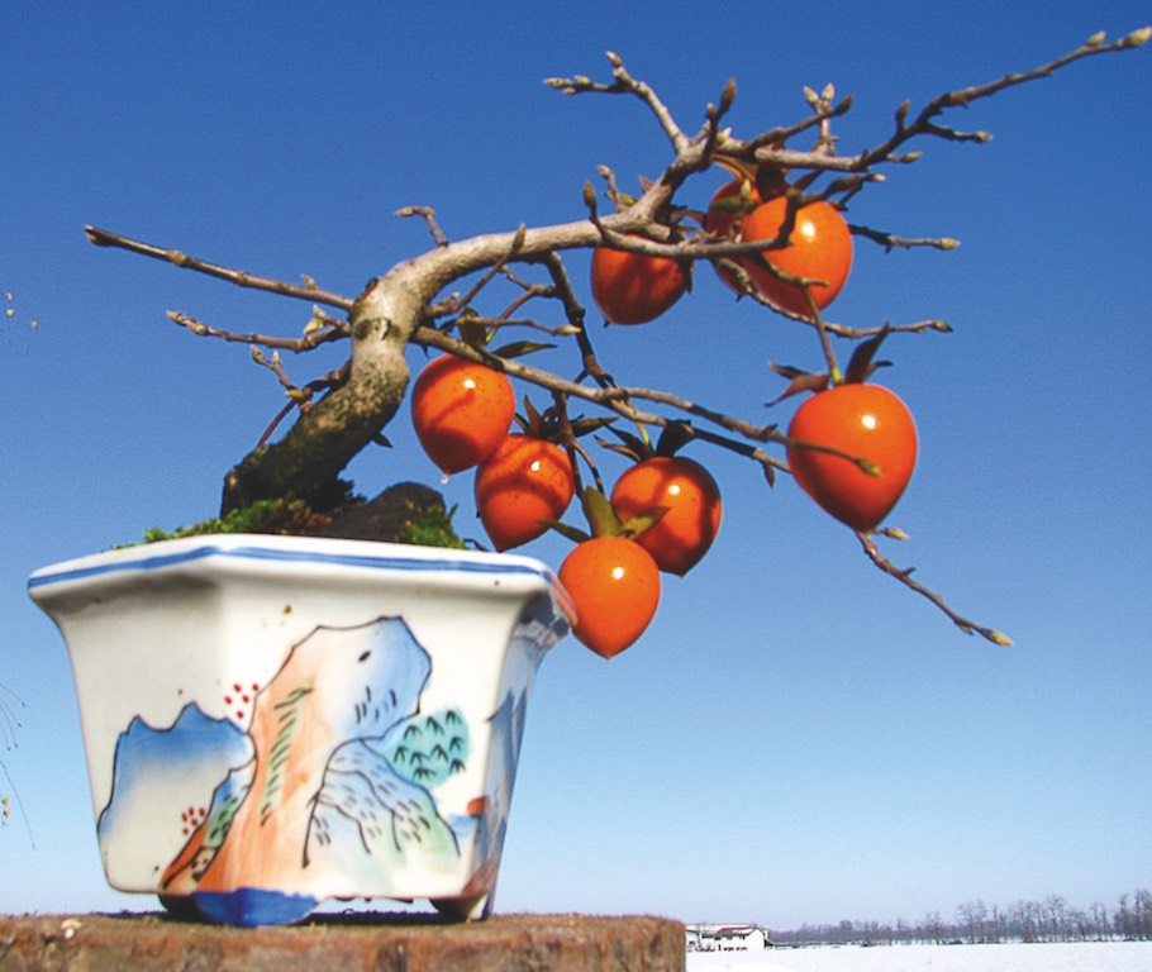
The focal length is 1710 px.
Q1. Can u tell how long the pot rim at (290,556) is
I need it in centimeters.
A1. 12.6

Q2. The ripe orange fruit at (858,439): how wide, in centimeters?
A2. 3.5

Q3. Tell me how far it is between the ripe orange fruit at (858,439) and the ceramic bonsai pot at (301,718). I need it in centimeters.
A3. 16.3

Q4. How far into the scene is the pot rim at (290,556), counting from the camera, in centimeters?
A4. 41.2

